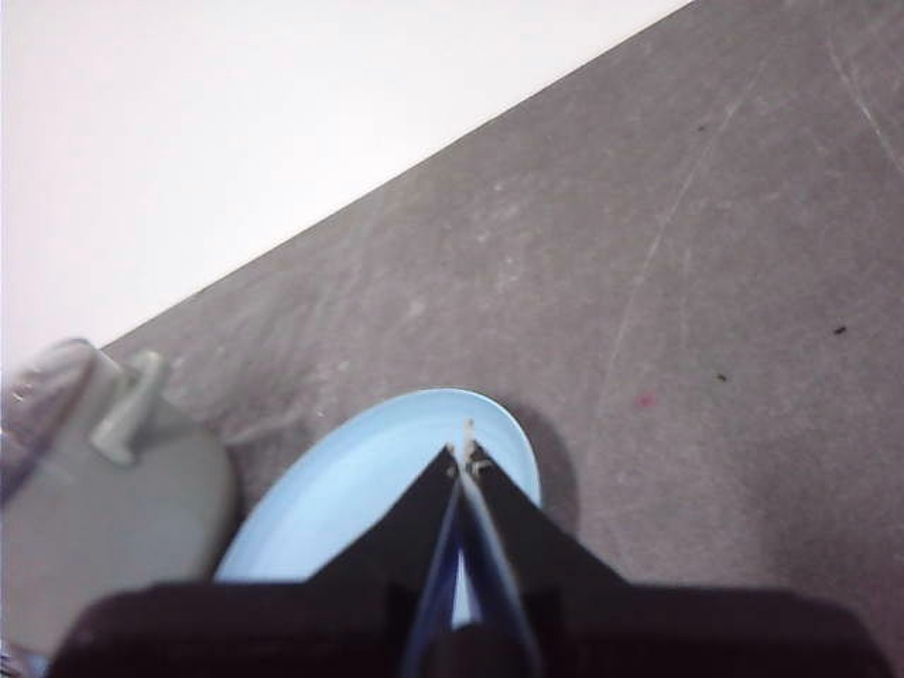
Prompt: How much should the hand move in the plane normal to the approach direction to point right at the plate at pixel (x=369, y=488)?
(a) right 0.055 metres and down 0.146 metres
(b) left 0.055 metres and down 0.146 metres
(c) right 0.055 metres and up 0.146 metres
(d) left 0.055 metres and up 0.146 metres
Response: (b) left 0.055 metres and down 0.146 metres

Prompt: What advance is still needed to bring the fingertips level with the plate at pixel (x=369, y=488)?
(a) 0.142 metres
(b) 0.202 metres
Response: (b) 0.202 metres

